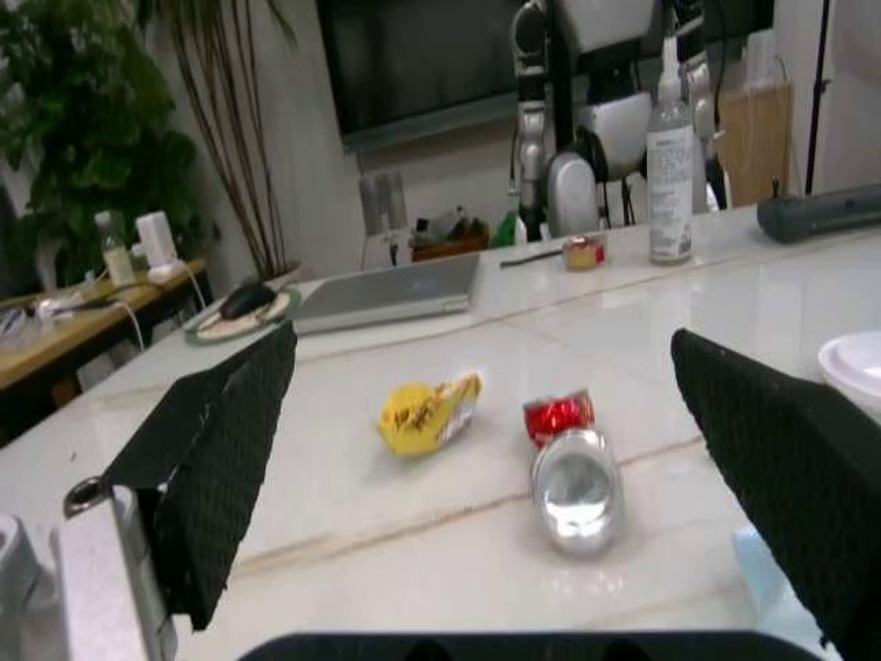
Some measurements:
What's the camera depth reading for the yellow wrapper? Use inches.
about 15.0 inches
longest dimension the yellow wrapper
Use inches.
about 3.5 inches
Quick check: how far is the red can located at (548,419) from the yellow wrapper located at (423,416)? Use inches.
about 4.1 inches
